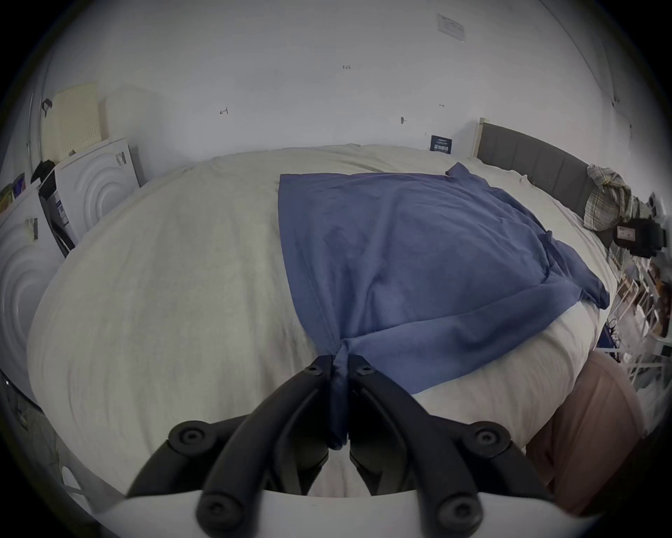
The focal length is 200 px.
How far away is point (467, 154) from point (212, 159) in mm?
1597

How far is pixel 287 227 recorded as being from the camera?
24.8cm

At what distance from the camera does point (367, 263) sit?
7.79 inches

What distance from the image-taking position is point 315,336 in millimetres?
146

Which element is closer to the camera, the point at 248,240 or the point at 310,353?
the point at 310,353

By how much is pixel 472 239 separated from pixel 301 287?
0.779ft

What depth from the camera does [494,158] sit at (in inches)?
33.09

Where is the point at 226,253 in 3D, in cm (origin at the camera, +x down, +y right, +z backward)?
(-2.0, -13.3, -21.8)

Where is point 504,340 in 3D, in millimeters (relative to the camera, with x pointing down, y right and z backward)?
(64, 151, -130)

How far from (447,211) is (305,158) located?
1.517 ft

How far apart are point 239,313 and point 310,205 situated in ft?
0.624

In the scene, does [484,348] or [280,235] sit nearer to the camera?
[484,348]

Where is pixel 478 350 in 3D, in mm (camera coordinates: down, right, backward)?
(66, 117, -129)

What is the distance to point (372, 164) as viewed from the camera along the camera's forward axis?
519mm

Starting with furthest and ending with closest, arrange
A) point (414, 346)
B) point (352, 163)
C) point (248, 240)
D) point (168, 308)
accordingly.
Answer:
point (352, 163) > point (248, 240) > point (168, 308) > point (414, 346)

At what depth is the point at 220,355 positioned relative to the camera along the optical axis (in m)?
0.131

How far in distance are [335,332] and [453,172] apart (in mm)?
562

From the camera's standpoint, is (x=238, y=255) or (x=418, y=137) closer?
(x=238, y=255)

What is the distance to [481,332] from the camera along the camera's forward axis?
133 mm

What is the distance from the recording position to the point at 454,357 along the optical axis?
0.127m

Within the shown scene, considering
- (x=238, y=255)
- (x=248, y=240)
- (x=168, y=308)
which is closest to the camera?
(x=168, y=308)

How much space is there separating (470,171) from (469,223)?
0.615 metres

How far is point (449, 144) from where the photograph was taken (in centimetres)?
102.4
